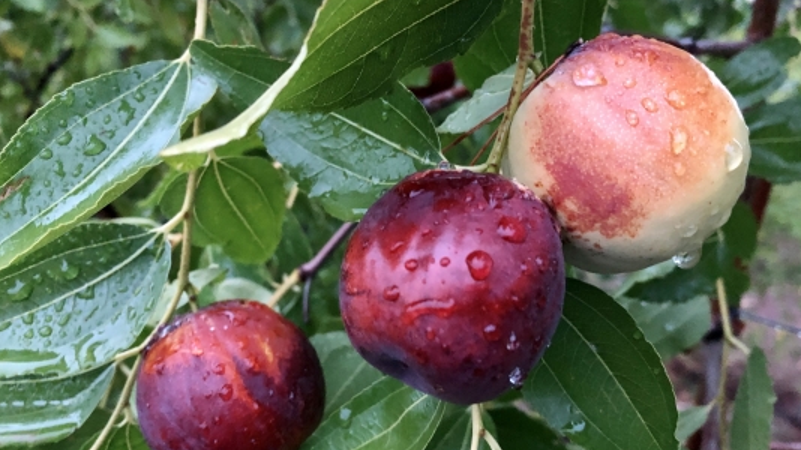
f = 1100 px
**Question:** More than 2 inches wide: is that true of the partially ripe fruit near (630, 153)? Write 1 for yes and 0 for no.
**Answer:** 0

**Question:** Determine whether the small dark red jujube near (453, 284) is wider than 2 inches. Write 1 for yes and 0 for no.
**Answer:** 0

